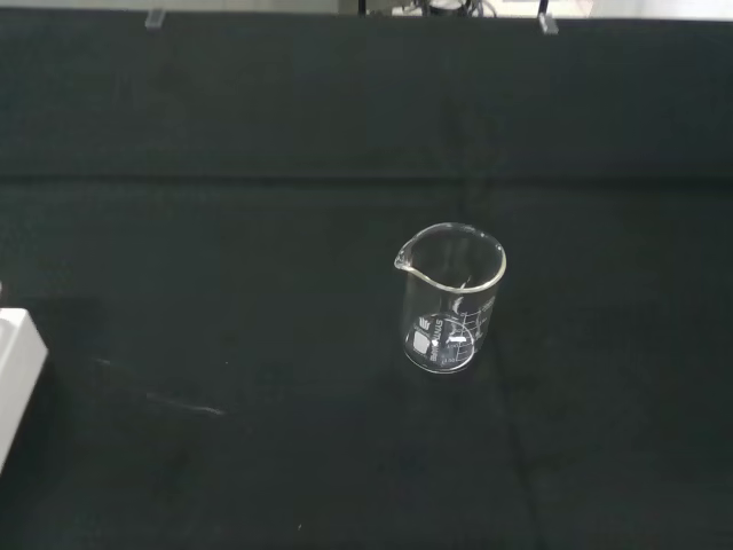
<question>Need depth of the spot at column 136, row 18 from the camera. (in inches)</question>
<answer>Around 34.3in</answer>
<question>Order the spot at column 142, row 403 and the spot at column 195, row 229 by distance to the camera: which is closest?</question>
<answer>The spot at column 142, row 403</answer>
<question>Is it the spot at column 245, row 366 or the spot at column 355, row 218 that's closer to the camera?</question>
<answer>The spot at column 245, row 366</answer>
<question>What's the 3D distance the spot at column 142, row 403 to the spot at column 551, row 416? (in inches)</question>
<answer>Around 11.5in</answer>
